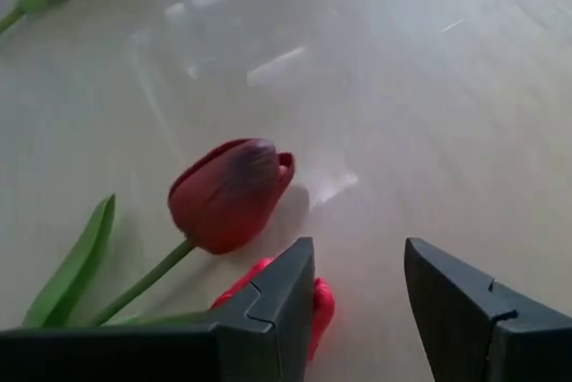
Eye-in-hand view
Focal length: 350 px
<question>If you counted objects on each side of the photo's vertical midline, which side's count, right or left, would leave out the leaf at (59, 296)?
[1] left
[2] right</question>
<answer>2</answer>
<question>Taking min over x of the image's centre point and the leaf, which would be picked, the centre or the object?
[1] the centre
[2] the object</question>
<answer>2</answer>
